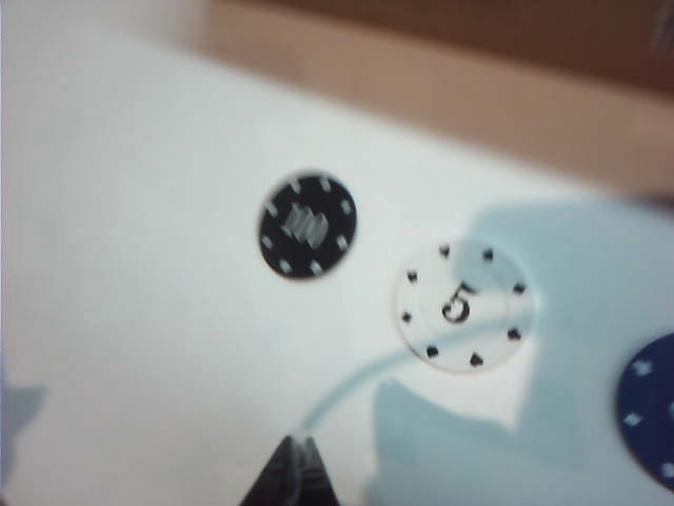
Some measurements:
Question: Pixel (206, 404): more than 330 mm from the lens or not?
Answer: no

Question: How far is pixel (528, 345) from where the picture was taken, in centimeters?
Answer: 12.8 cm

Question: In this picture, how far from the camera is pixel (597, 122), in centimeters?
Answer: 13.1 cm

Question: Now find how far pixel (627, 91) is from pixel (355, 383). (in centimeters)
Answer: 11.2 cm

